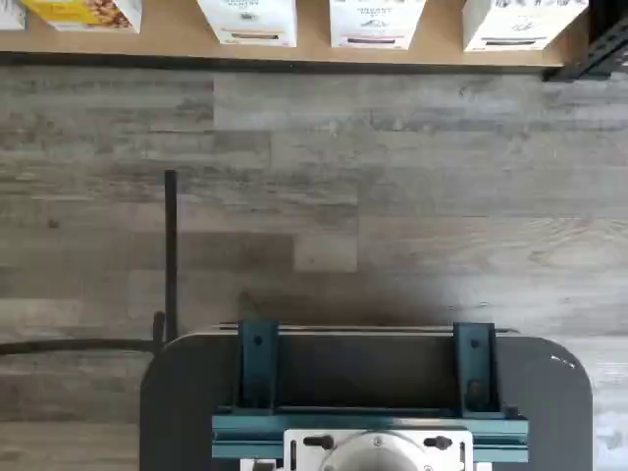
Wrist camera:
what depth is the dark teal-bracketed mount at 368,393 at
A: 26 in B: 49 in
A: 26 in
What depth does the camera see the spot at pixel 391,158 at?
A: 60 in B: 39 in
B: 39 in
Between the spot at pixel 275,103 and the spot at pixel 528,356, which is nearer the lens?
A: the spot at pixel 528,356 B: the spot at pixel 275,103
A: the spot at pixel 528,356
